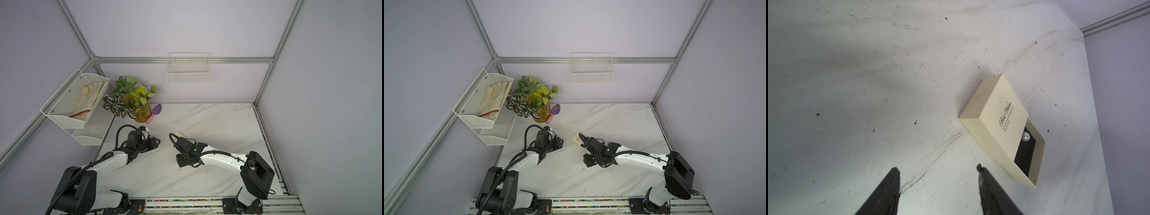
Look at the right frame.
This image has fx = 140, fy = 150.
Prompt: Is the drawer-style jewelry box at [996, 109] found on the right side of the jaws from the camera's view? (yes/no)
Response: Yes

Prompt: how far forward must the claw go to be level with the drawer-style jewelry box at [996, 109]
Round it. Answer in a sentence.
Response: Ignoring sideways offset, the drawer-style jewelry box at [996, 109] is ahead of the fingertips along the approach axis by 4 in.

